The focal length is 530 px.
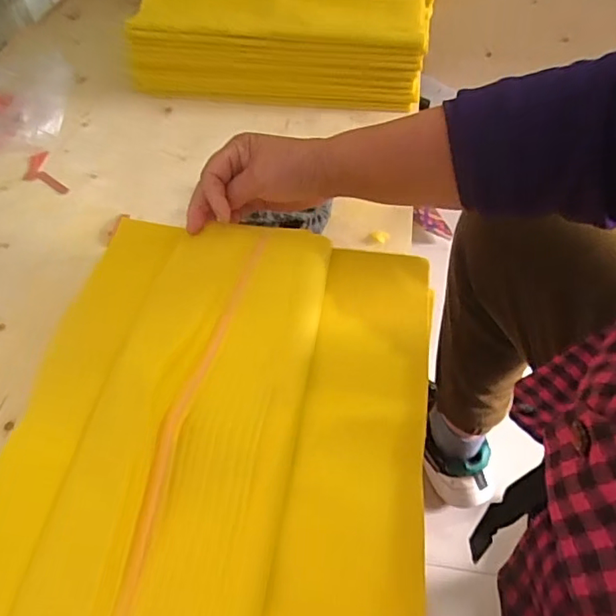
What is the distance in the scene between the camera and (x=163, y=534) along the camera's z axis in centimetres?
29.7

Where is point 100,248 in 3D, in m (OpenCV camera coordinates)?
(-0.219, -0.063, 0.546)

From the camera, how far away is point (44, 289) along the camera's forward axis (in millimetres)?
512

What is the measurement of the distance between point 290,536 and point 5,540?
0.17 m

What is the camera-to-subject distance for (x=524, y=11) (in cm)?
86.5

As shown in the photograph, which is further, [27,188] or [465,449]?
[465,449]

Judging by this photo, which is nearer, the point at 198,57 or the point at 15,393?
the point at 15,393

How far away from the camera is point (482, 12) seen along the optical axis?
34.08 inches

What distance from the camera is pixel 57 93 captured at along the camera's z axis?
2.031ft

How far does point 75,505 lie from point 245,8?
24.06 inches

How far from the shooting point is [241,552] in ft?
0.99

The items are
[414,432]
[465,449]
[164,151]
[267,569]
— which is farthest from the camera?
[465,449]

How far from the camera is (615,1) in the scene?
33.11 inches

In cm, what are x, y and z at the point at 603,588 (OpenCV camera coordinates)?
(12.6, 12.0, 23.4)

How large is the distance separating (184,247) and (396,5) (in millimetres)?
484

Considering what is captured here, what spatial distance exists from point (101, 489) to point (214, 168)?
251 millimetres

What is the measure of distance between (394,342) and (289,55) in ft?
1.40

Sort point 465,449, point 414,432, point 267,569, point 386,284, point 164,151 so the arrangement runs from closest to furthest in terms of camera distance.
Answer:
point 267,569 → point 414,432 → point 386,284 → point 164,151 → point 465,449

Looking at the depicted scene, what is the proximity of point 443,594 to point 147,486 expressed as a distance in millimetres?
572

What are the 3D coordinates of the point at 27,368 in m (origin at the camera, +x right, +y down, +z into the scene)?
(-0.249, 0.053, 0.462)

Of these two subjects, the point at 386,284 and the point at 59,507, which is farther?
the point at 386,284

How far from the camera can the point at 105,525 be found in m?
0.30

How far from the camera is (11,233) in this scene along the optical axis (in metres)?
0.55
